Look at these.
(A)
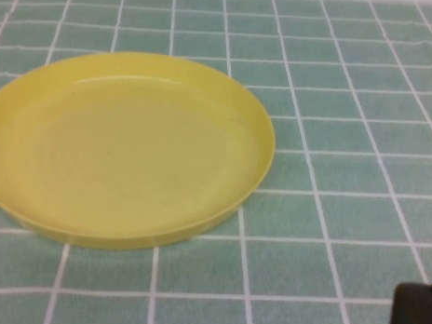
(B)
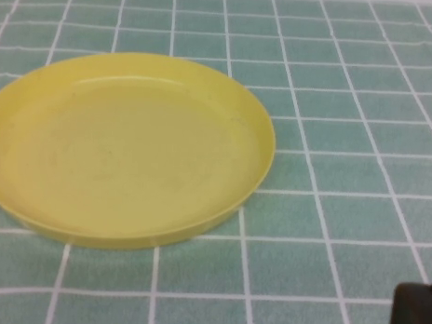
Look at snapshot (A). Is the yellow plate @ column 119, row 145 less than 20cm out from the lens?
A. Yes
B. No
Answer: B.
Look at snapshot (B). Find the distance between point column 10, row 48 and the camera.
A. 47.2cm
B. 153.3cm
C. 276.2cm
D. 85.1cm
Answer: A.
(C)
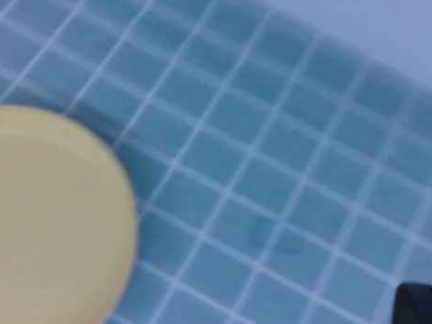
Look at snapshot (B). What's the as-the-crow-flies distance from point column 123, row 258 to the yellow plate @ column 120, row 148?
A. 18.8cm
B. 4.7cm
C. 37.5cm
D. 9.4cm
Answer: D.
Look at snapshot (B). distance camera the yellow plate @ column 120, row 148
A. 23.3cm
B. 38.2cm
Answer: B.
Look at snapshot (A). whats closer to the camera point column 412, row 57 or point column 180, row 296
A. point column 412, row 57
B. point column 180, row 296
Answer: B.
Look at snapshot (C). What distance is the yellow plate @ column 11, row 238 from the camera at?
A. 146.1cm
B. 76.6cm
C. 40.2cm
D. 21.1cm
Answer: C.
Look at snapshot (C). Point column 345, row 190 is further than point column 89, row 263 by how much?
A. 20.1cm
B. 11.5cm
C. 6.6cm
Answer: C.
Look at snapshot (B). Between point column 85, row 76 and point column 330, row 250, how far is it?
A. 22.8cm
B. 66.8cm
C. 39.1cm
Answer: A.
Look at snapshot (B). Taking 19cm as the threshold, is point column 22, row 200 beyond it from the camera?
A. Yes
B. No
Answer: A.
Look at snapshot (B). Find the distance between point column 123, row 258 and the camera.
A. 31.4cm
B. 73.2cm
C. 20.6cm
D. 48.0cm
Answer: A.
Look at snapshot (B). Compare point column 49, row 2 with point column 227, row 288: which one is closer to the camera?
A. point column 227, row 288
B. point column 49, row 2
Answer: A.
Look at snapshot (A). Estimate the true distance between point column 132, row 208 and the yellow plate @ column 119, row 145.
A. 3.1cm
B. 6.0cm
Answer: B.
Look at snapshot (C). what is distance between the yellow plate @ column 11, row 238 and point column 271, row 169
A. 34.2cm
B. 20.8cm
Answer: B.
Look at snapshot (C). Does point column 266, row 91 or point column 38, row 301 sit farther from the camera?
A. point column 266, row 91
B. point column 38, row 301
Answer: A.
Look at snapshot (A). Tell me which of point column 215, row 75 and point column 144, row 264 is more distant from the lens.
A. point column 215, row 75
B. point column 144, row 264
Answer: A.
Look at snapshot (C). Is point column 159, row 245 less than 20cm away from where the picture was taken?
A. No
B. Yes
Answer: A.
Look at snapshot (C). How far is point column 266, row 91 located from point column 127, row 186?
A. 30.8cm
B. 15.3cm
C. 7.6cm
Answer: B.
